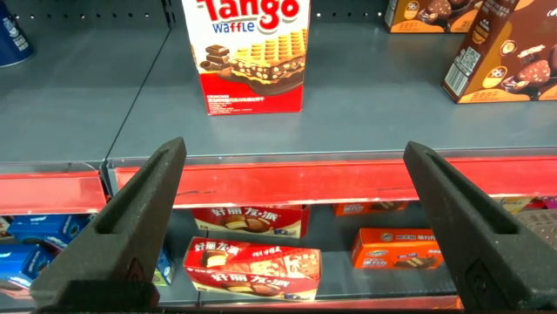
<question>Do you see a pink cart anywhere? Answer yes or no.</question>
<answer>no</answer>
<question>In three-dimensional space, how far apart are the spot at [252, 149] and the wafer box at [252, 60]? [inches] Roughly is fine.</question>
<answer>3</answer>
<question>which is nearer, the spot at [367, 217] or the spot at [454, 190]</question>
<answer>spot at [454, 190]</answer>
